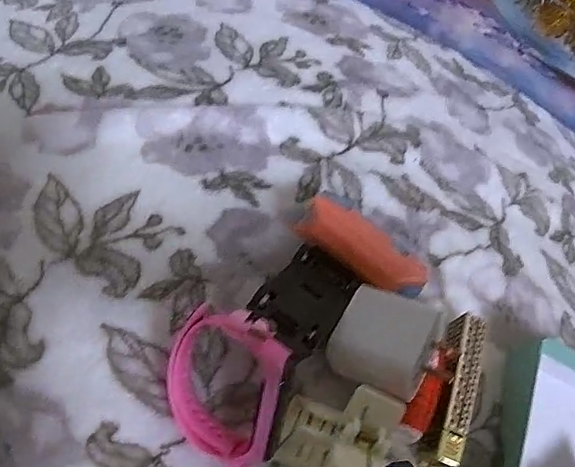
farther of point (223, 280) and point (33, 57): point (33, 57)
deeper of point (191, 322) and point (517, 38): point (517, 38)
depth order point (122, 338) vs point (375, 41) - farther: point (375, 41)
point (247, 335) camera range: 17.4cm
